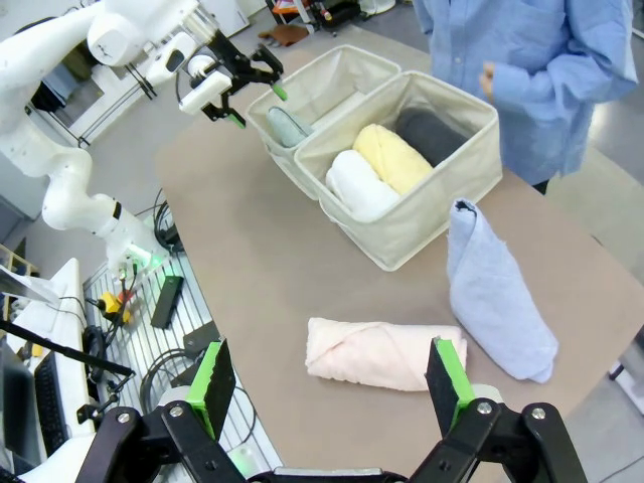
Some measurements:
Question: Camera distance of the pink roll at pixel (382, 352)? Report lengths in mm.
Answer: approximately 445 millimetres

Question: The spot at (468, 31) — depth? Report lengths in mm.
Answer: approximately 527 millimetres

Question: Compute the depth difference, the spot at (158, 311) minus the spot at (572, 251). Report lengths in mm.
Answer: approximately 423 millimetres

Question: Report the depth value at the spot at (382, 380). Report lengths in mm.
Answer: approximately 457 millimetres

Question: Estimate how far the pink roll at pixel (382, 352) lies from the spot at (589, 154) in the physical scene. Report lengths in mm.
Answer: approximately 1740 millimetres

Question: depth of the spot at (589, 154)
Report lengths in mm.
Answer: approximately 1459 millimetres

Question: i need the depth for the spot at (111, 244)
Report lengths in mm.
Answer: approximately 935 millimetres

